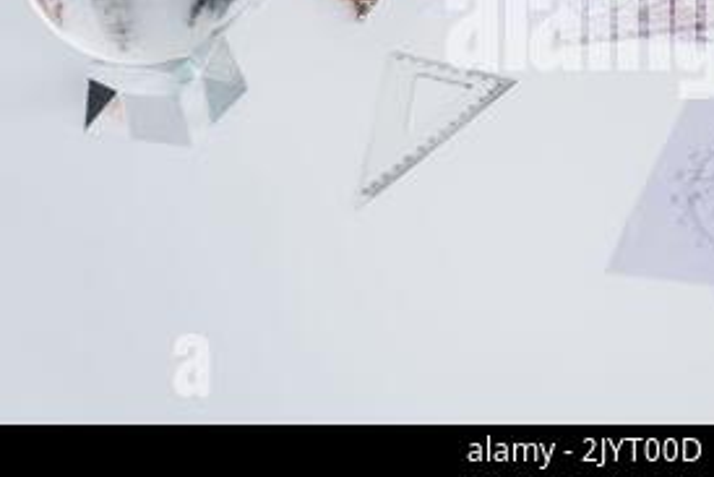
Input: In this image, is the transparent plastic ruler at column 420, row 115 narrower than 0.2 m?
Output: Yep
